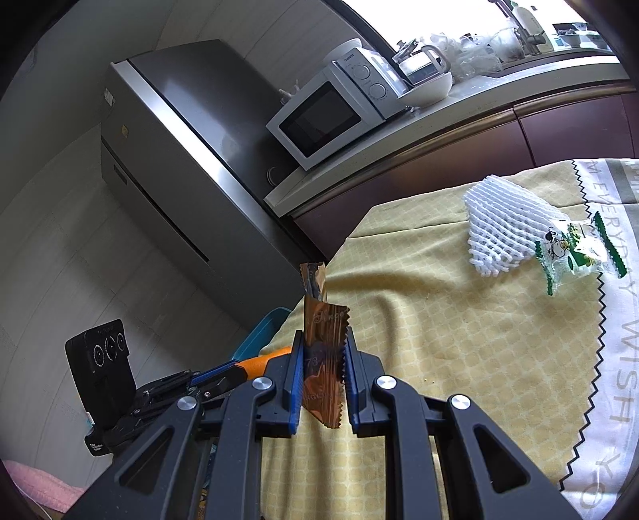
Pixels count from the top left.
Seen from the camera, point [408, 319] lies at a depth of 0.20 meters.
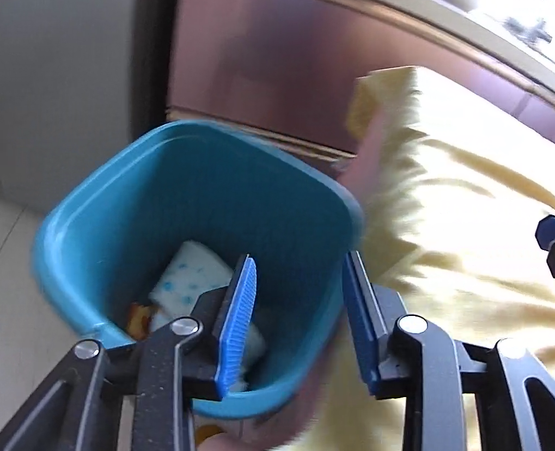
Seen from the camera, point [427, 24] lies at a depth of 0.45 meters.
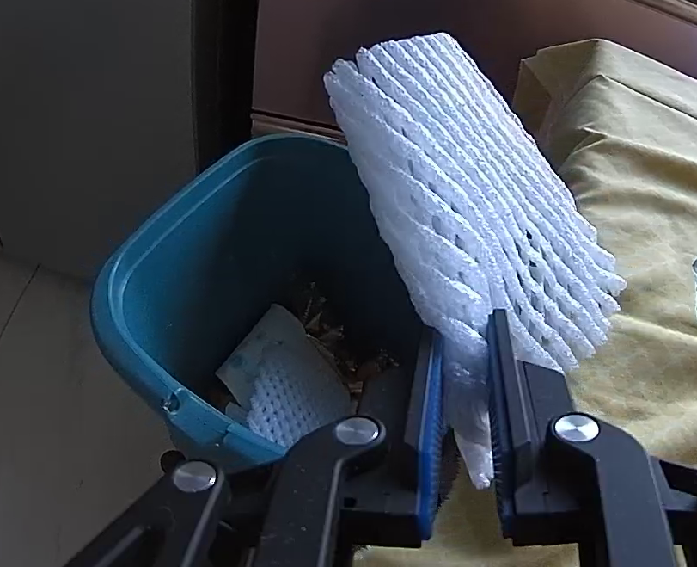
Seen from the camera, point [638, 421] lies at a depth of 0.18 meters.
